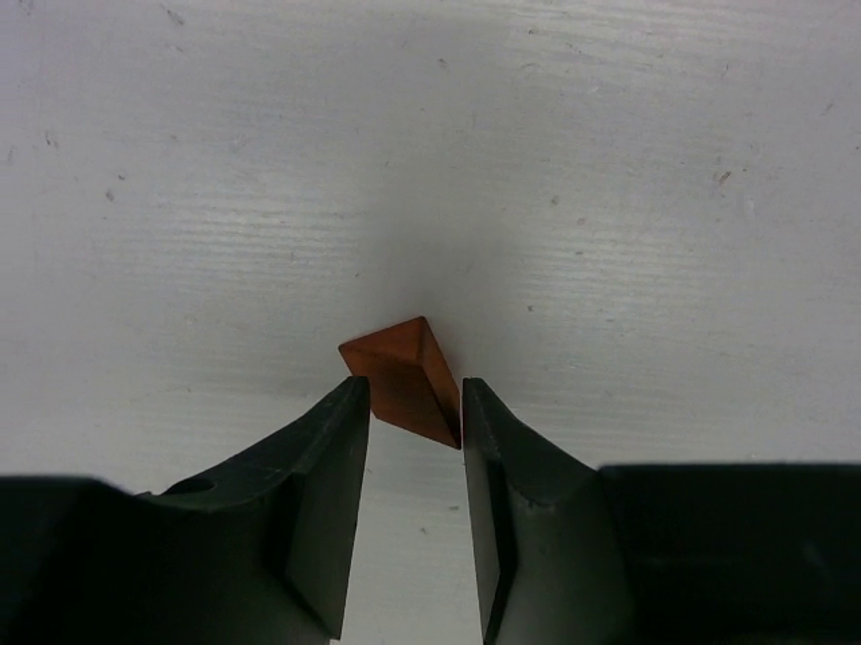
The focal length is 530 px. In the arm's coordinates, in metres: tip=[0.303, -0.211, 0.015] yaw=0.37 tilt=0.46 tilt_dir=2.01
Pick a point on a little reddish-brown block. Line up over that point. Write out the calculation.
Little reddish-brown block: at (413, 389)
Where the gripper would land: (411, 403)
Offset right in the picture ≈ 0.001 m
Offset up in the picture ≈ 0.005 m
Picture right, in the arm's axes = (cos(yaw), sin(yaw)) = (cos(0.37), sin(0.37)) = (0.932, 0.362)
Picture up, in the arm's axes = (-sin(yaw), cos(yaw)) = (-0.362, 0.932)
Move = offset right · picture right + offset up · picture up = 0.001 · (0.932, 0.362) + 0.005 · (-0.362, 0.932) = (-0.001, 0.005) m
Goal = tip + move = (0.303, -0.211) + (-0.001, 0.005) = (0.302, -0.206) m
Length of the move = √((-0.001)² + 0.005²) = 0.005 m
Lined up already (within 0.02 m)? 0.005 < 0.02, so yes
